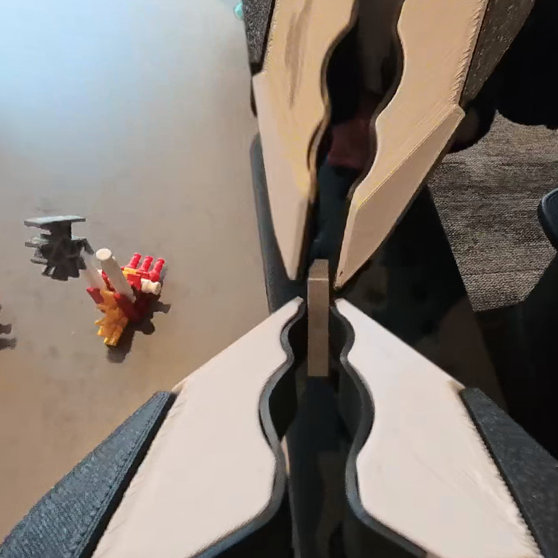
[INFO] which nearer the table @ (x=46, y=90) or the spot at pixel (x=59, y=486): the spot at pixel (x=59, y=486)
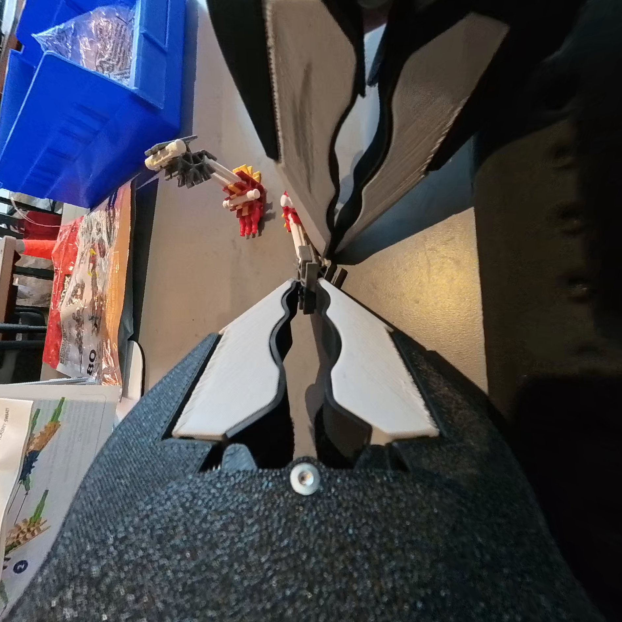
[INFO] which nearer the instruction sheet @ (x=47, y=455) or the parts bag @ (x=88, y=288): the instruction sheet
